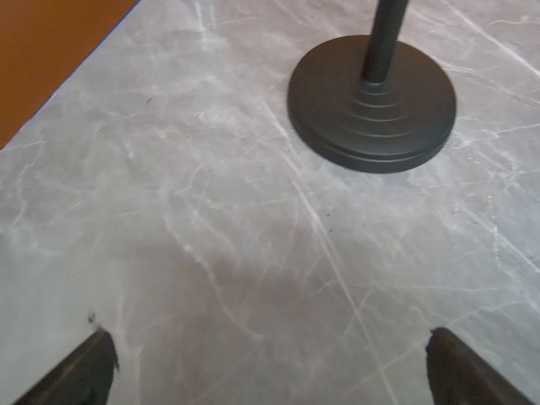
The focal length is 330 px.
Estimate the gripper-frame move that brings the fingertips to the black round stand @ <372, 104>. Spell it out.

right six centimetres, up two centimetres and forward fourteen centimetres

